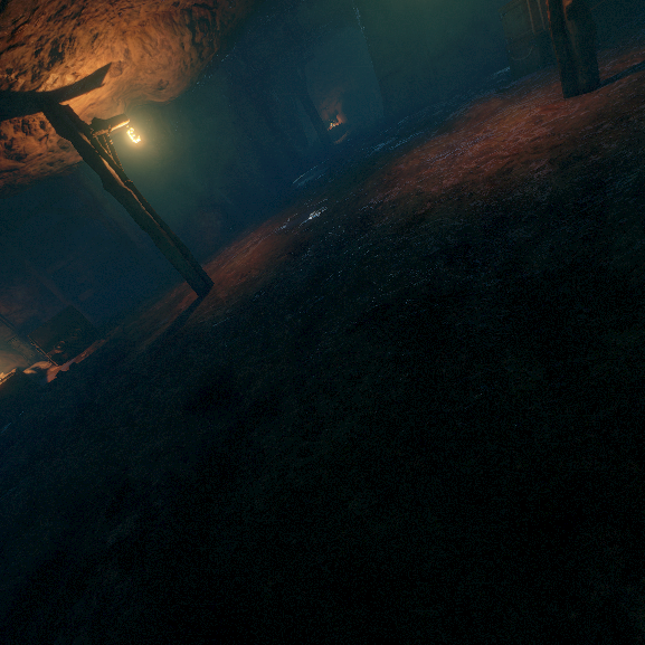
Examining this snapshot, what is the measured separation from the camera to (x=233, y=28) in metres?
9.84

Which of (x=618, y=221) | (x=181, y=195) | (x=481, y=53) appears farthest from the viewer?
(x=181, y=195)

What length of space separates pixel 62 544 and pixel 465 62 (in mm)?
17146

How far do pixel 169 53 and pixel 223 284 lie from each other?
19.5 feet

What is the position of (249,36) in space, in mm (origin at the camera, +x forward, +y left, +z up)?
(13129, 2641, 10455)

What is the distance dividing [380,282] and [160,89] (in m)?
9.93

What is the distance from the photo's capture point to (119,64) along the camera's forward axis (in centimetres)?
848

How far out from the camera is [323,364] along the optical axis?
3.91 metres

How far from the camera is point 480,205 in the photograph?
508cm

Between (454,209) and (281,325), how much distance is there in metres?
3.15

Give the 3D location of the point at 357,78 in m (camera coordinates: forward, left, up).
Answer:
(22.21, -2.17, 15.18)

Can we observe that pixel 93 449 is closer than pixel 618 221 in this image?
No

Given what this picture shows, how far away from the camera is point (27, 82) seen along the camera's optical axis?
20.2ft

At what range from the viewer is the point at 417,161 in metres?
8.23

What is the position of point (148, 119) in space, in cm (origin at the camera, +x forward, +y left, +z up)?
(1217, 585, 684)

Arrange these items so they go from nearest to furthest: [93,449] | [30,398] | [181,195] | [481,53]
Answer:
[93,449] < [30,398] < [481,53] < [181,195]

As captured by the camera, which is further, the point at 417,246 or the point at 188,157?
the point at 188,157

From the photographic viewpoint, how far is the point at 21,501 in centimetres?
520

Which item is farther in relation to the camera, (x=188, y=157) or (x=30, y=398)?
(x=188, y=157)

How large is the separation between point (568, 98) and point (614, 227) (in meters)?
4.88

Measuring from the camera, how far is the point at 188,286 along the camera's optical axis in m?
10.7

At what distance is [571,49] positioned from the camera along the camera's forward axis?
19.7 feet

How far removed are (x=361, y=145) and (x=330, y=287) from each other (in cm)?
1171
